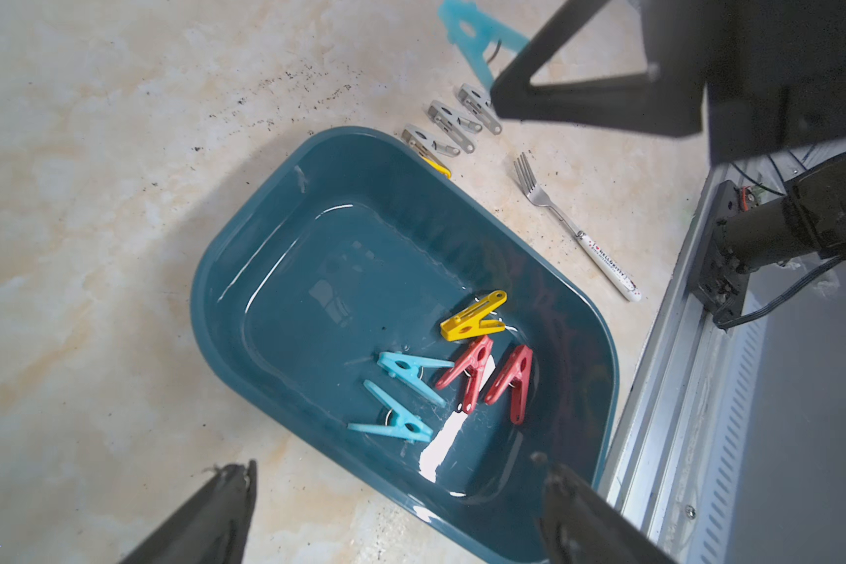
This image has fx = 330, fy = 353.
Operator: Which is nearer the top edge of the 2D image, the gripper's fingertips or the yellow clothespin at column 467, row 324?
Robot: The yellow clothespin at column 467, row 324.
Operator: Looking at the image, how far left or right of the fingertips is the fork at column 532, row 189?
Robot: 147 millimetres right.
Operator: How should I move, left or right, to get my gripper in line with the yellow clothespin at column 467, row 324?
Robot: Right.
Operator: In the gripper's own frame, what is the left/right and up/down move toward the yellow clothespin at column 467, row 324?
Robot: 62 millimetres right, then 48 millimetres down.
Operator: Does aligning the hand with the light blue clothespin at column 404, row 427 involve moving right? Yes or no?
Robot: Yes.
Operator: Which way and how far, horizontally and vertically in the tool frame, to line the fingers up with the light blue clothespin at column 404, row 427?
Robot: 14 millimetres right, then 85 millimetres down.
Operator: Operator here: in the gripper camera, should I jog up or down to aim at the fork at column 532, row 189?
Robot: Up.
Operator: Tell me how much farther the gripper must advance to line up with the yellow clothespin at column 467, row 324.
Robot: 142 millimetres.
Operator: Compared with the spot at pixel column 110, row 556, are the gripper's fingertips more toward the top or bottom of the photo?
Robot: Top.
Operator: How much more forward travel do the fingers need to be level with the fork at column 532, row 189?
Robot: 265 millimetres.
